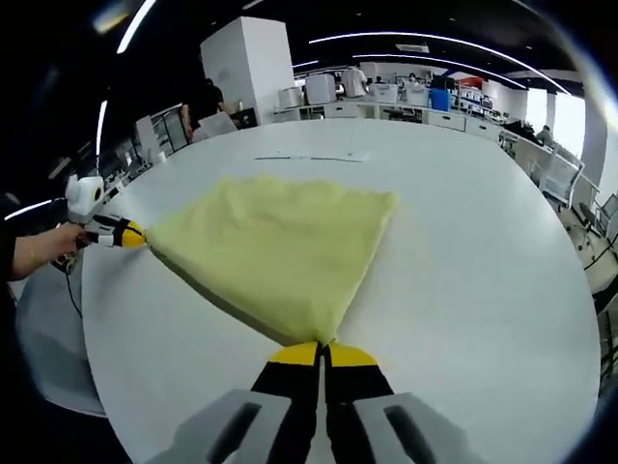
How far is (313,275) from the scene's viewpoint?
161mm

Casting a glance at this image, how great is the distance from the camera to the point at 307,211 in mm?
235

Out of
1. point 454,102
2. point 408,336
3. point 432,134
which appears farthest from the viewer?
point 454,102

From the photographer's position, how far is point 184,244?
0.232 metres

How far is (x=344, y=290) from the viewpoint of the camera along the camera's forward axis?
0.148 metres

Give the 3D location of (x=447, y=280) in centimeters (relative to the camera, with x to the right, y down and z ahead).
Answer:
(11.6, 3.0, 15.5)

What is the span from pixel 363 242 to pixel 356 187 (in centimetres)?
14.3

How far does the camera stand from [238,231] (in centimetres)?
22.4

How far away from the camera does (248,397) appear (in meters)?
0.055

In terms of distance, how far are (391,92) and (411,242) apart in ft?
7.178

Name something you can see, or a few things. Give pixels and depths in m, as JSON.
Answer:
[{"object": "table", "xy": [483, 280], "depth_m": 0.146}, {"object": "garment", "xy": [280, 247], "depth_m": 0.192}]

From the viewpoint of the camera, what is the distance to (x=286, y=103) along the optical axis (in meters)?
2.074

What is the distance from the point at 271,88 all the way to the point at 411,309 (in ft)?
10.248

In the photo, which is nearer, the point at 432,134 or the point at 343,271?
the point at 343,271

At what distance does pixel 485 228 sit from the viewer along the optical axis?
7.69 inches

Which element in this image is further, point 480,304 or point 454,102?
point 454,102

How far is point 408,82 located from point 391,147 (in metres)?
1.954

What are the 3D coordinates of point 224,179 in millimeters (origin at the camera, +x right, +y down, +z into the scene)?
(-205, -148, 392)
